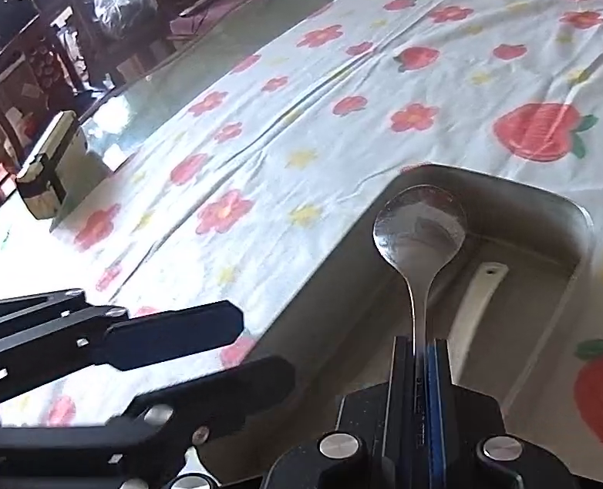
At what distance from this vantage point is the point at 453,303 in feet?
0.85

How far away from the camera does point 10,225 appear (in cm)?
63.0

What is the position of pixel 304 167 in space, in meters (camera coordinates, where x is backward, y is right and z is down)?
(-0.409, 0.001, -0.066)

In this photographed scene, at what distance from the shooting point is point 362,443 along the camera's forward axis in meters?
0.08

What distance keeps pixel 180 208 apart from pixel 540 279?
326 mm

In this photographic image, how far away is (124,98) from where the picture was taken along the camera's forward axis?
772 millimetres

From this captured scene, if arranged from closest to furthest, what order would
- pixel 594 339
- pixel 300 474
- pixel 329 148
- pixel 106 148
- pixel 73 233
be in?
pixel 300 474, pixel 594 339, pixel 329 148, pixel 73 233, pixel 106 148

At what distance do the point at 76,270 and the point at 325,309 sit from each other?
31.7cm

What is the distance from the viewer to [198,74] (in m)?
0.70

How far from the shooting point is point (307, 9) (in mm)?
726

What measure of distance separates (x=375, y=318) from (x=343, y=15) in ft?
1.75

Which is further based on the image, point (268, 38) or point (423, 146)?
point (268, 38)

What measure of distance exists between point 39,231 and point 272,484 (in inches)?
23.61

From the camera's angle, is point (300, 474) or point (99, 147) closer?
point (300, 474)

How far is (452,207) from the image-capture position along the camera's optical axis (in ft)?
0.48

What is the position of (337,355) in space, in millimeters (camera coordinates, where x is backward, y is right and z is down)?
(-270, 19, 64)

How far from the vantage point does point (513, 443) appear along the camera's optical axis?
0.07 metres

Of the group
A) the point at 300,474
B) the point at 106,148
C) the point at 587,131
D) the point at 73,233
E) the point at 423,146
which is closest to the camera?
the point at 300,474

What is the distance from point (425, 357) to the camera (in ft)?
0.37

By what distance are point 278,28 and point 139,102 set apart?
25.2 cm

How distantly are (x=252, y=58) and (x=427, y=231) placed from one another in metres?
0.58

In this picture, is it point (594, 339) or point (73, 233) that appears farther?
point (73, 233)

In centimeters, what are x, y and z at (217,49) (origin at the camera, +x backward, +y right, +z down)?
(-75.0, -15.6, -32.2)
